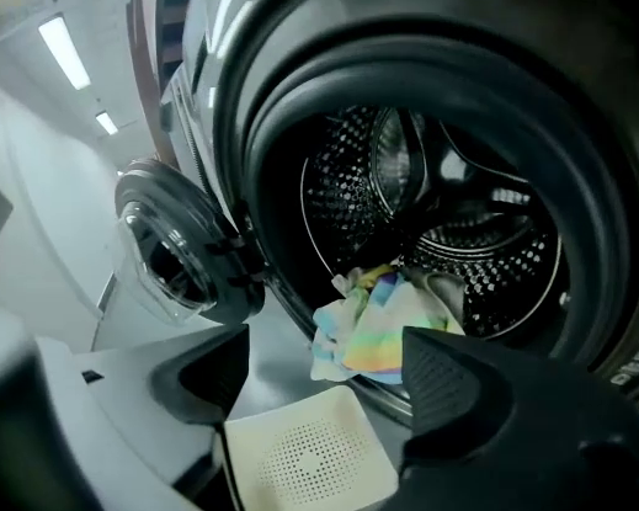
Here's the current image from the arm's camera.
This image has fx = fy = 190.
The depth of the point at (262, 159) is 6.4 inches.
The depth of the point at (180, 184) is 9.8 inches.
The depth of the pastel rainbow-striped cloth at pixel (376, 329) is 9.2 inches.
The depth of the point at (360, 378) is 13.5 inches.
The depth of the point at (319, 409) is 14.6 inches.
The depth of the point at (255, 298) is 14.9 inches.
